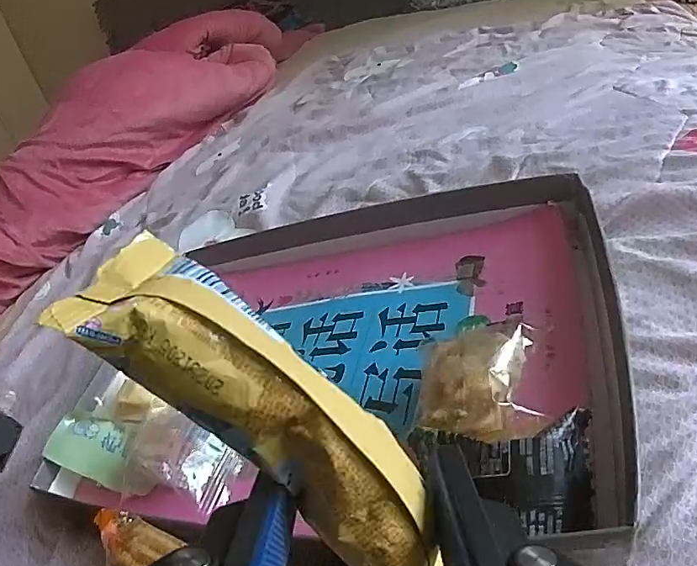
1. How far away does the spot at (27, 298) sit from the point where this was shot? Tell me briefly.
Close to 65.0 cm.
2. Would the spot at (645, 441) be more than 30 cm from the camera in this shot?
no
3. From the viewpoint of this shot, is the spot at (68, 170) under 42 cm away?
no
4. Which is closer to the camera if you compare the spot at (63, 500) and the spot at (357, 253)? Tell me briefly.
Should be the spot at (63, 500).
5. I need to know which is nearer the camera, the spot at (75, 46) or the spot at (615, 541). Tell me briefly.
The spot at (615, 541) is in front.
